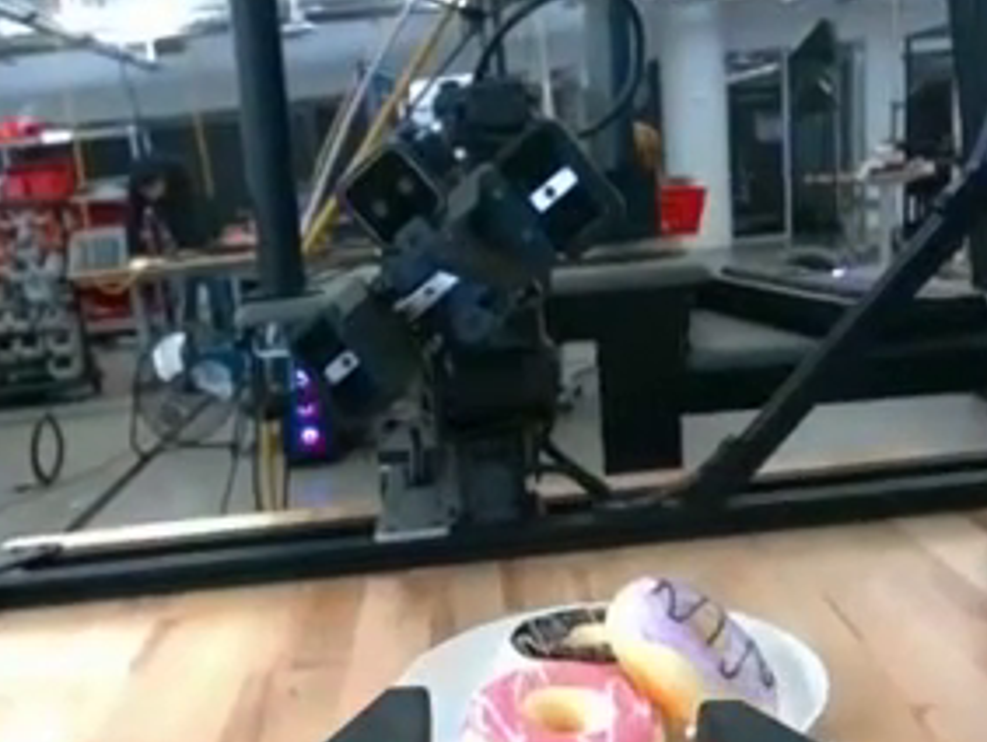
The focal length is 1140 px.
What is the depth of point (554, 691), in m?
0.432
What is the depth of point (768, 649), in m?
0.487
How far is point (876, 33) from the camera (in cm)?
369.2
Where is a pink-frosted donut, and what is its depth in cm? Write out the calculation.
Pixel: (561, 726)
Edges: (467, 724), (663, 724)
Span in the image = 663 - 467 = 196 px
Actual span ≈ 7.2 cm
Distance = focal length · actual span / span in the image = 1140 · 7.2 / 196 = 41.9 cm
